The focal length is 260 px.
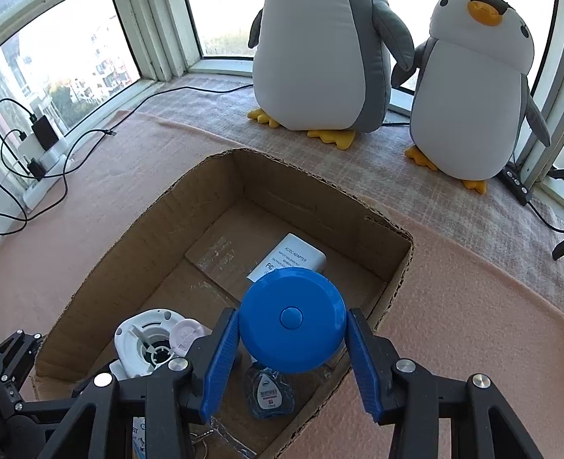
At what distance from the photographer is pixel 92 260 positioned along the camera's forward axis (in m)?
0.242

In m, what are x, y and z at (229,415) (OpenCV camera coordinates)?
(-0.037, 0.126, 0.146)

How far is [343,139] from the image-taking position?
291mm

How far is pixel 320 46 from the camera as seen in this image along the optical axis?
220 mm

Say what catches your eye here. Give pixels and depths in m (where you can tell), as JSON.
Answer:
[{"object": "open cardboard box", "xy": [392, 286]}, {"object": "round blue disc", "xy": [290, 316], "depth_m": 0.108}, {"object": "small clear blue bottle", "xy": [269, 391]}]

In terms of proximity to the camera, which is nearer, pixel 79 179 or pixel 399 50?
pixel 399 50

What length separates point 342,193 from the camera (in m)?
0.164

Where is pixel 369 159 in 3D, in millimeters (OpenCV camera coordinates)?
(97, -80, 277)

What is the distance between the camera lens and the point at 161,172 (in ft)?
1.002

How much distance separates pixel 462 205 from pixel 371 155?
0.116 meters

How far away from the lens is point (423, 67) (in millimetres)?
198

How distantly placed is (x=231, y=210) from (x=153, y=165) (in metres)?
0.161

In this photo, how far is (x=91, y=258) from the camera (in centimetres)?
24.5

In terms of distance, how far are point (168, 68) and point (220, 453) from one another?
689 millimetres

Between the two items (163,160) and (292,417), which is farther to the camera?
(163,160)

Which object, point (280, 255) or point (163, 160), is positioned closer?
point (280, 255)

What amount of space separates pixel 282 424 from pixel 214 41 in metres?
0.651

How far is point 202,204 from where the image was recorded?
217 mm
